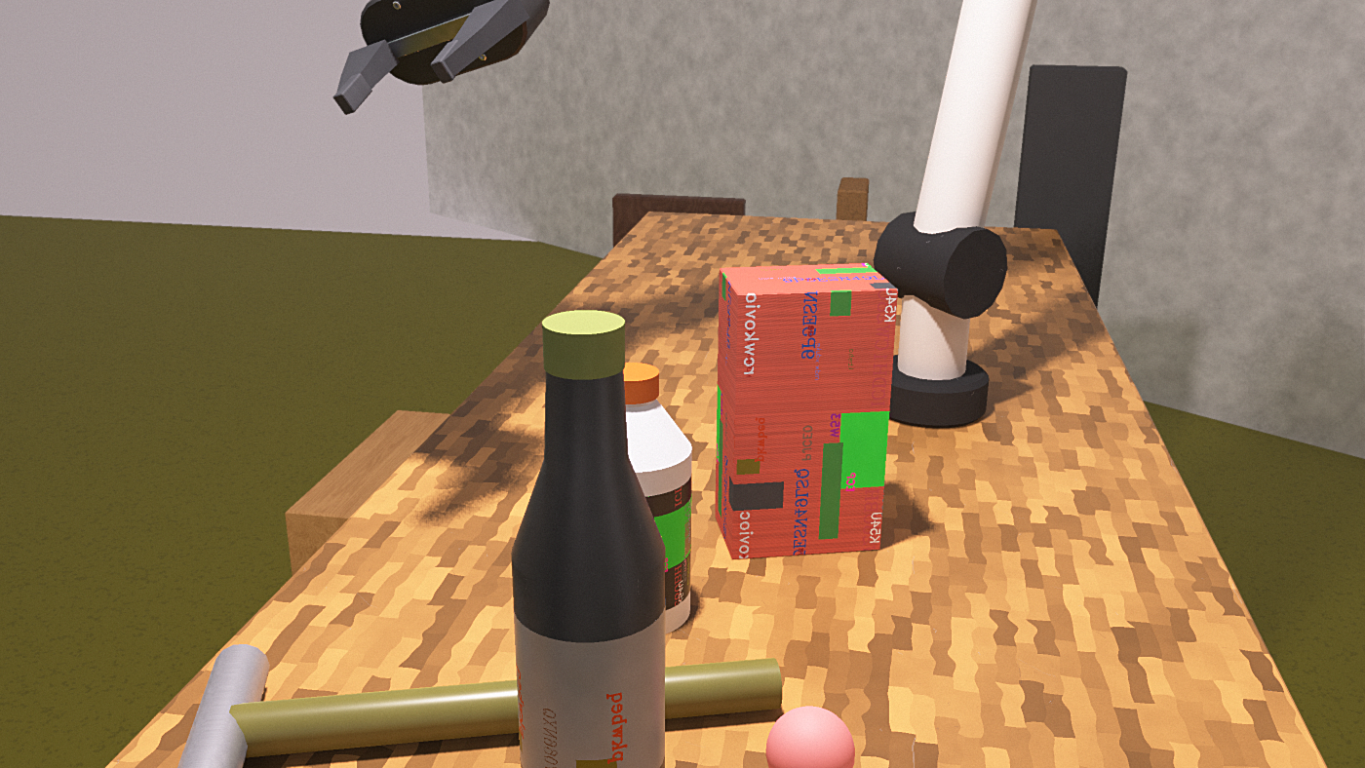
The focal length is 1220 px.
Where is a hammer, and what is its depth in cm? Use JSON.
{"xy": [417, 711], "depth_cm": 57.1}
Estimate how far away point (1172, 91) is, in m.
3.269
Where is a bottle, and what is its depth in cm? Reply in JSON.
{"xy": [588, 569], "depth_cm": 44.7}
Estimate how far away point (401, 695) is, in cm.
57.6
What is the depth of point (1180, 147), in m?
3.291
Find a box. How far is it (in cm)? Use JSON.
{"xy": [802, 407], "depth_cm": 72.9}
